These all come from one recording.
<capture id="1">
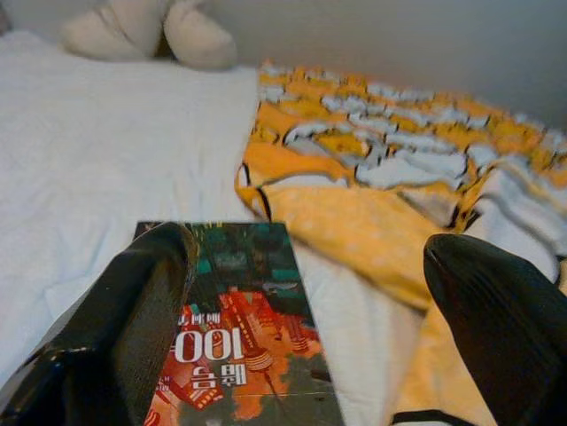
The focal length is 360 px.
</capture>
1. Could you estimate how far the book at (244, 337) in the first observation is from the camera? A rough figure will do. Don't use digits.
twenty-five centimetres
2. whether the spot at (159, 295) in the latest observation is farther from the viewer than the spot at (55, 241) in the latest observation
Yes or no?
no
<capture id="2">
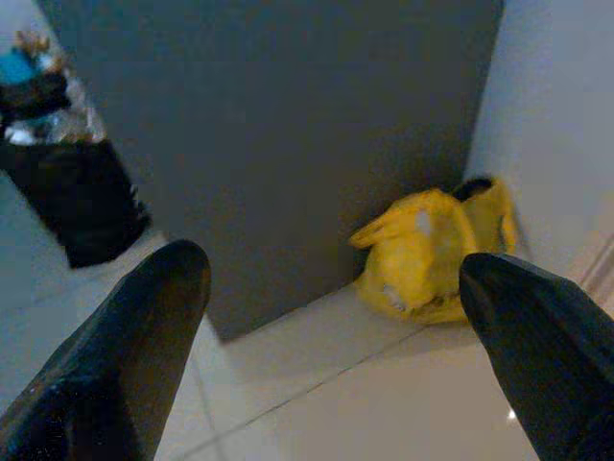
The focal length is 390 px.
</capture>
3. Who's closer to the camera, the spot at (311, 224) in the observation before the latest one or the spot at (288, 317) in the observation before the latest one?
the spot at (288, 317) in the observation before the latest one
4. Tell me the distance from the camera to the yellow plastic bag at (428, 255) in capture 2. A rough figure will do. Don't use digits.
eighty centimetres
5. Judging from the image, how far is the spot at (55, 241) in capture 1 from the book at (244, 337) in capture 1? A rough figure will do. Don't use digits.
twenty centimetres
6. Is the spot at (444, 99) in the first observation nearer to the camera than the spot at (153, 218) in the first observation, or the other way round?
the spot at (153, 218) in the first observation
